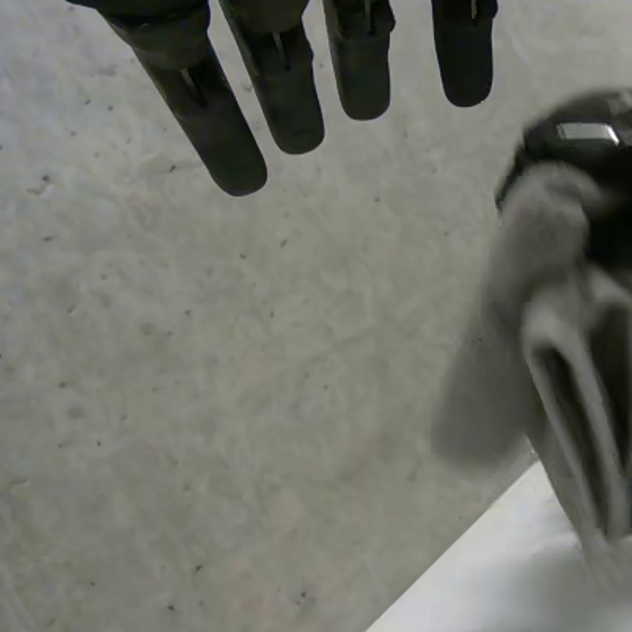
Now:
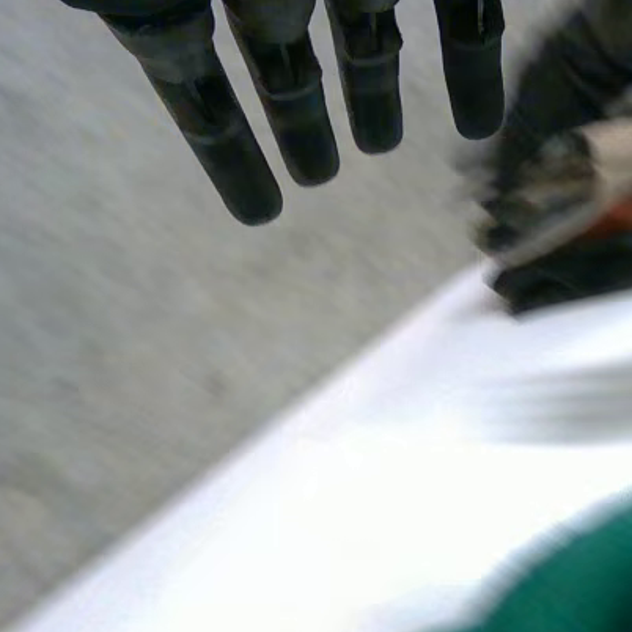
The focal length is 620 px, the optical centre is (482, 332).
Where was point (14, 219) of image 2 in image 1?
[143, 444]
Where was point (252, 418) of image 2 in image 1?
out of view
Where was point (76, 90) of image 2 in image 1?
[204, 321]
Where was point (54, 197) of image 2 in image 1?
[177, 421]
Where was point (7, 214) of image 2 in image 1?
[137, 441]
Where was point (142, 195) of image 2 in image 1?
[251, 413]
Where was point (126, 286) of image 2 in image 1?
[232, 503]
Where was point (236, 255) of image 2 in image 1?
[329, 464]
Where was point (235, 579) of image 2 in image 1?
out of view
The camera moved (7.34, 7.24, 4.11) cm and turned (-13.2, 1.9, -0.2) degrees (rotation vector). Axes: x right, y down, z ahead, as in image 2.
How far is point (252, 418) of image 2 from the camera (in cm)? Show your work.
Same point in image 1: out of view, so can't triangulate
Depth by eye ≈ 68.6 cm
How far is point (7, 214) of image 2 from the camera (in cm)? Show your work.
Same point in image 1: (137, 441)
Lens distortion: too large to triangulate
Depth by eye ≈ 54.7 cm
